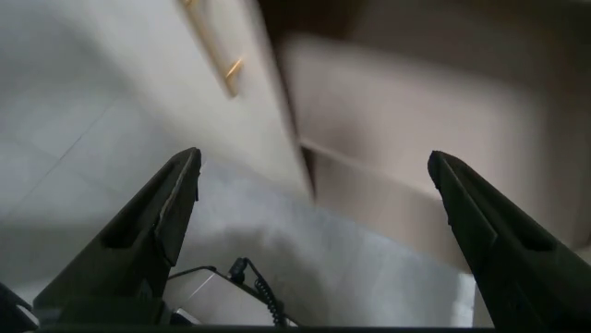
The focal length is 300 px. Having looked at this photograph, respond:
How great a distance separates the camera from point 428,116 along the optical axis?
51.2 centimetres

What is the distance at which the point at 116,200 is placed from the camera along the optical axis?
2.510 feet

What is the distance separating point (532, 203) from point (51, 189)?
0.855 metres

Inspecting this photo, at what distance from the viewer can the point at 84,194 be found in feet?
2.251

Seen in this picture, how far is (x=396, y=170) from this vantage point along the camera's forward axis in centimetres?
48.0

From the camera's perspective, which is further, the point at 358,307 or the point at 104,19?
the point at 358,307

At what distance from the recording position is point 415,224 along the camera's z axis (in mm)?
703

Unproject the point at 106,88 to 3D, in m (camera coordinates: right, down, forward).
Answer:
(-0.386, -0.158, 0.622)

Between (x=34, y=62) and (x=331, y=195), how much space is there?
2.071ft

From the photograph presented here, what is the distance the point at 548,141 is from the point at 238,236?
726mm

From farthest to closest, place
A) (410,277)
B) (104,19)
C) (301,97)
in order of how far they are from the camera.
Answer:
1. (410,277)
2. (301,97)
3. (104,19)

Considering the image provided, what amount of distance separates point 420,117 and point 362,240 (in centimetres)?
41.5

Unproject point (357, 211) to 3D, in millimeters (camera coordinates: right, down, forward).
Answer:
(151, 110, 731)

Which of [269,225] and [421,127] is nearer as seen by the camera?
[421,127]

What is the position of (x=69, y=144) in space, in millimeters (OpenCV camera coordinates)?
(-456, -42, 612)

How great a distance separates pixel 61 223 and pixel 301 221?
22.47 inches

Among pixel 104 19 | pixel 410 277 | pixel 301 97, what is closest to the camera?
pixel 104 19

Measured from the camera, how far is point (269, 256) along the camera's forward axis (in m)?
0.836

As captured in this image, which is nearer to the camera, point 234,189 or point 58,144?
point 58,144

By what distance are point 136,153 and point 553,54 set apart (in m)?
0.883

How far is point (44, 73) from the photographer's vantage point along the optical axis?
1.720 ft

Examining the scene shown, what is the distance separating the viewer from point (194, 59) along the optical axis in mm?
378

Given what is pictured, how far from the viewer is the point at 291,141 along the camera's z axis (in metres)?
0.456
